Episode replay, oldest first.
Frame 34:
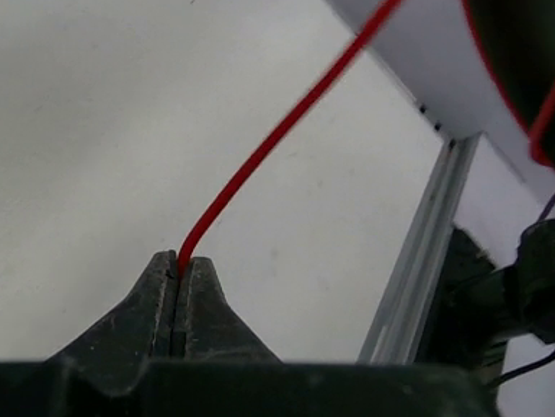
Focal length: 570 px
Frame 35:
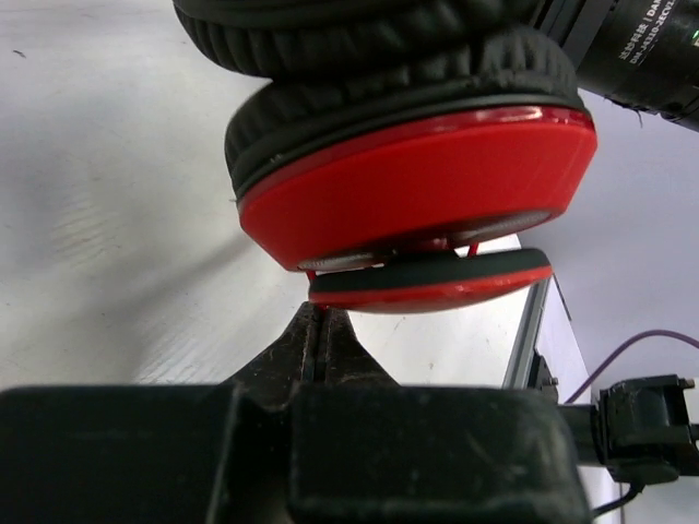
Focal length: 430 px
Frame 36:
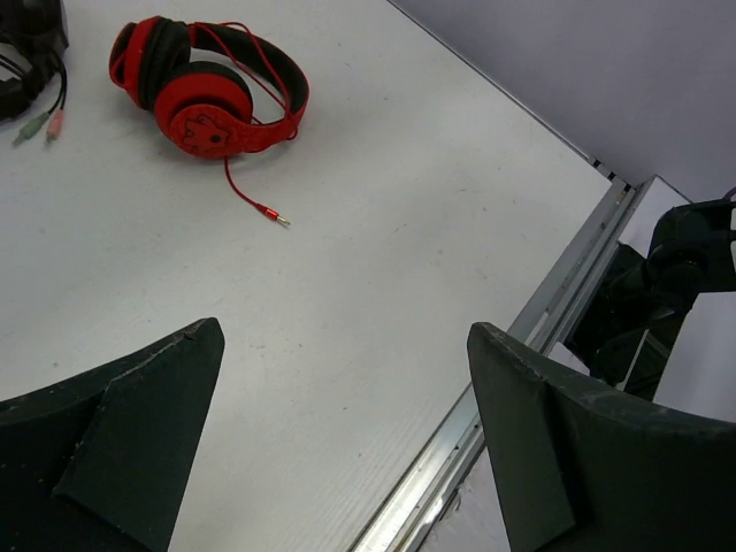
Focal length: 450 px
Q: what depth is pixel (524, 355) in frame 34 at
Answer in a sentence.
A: Pixel (524, 355) in frame 34 lies at roughly 0.630m from the camera.
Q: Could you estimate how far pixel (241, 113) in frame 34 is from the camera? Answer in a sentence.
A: The distance from the camera to pixel (241, 113) in frame 34 is 0.482m.
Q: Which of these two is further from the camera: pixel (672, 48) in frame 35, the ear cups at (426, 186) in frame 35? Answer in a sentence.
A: Ranking pixel (672, 48) in frame 35 and the ear cups at (426, 186) in frame 35 by depth, the farther comes out as pixel (672, 48) in frame 35.
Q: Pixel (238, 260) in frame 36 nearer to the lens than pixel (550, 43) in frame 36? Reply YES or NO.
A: YES
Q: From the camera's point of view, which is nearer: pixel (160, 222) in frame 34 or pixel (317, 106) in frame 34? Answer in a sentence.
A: Looking at pixel (160, 222) in frame 34 and pixel (317, 106) in frame 34, what sits nearer the lens is pixel (160, 222) in frame 34.
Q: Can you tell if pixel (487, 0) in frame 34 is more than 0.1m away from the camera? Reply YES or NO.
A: YES
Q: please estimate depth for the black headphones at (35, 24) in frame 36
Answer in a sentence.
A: The photo places the black headphones at (35, 24) in frame 36 at a depth of 0.404m.
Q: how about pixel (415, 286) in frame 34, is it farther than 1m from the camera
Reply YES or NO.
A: NO
